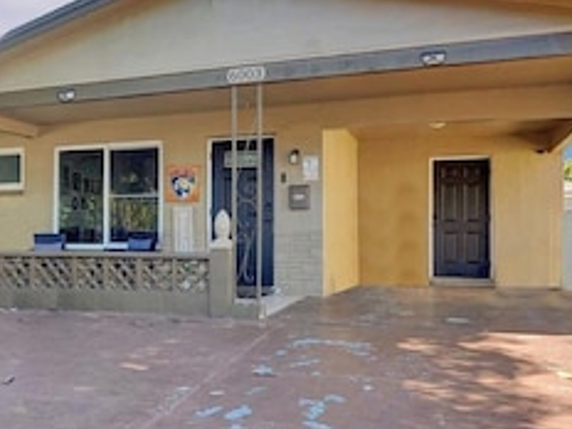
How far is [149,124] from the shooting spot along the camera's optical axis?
1084 cm

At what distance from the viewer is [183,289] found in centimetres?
873

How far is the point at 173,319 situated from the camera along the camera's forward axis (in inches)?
330

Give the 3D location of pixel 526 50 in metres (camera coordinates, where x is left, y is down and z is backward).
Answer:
(-2.38, -1.70, -7.65)

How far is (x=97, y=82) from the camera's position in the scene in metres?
8.93

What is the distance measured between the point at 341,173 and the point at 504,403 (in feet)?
22.0

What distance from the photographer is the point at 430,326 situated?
8131 mm

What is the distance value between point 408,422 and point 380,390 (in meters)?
0.75

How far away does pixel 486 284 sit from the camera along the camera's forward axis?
12.9m

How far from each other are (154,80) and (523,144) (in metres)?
7.04

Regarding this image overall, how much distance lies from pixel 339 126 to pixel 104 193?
3.98m

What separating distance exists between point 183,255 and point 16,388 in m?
3.90

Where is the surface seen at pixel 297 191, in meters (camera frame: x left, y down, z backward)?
(-0.07, -0.35, -10.43)

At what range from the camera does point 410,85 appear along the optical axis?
9.64 meters

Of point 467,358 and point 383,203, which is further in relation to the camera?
point 383,203

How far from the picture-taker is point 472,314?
30.2 ft

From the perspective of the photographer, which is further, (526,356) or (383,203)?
(383,203)

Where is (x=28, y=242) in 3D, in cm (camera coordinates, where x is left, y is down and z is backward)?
(455, 50, -1102)

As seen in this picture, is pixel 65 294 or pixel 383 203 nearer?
pixel 65 294

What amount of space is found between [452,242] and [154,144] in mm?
5971

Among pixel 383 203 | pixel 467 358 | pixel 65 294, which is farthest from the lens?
pixel 383 203

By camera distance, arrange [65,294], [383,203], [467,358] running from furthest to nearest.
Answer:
1. [383,203]
2. [65,294]
3. [467,358]

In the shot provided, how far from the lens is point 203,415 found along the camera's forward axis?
451 centimetres
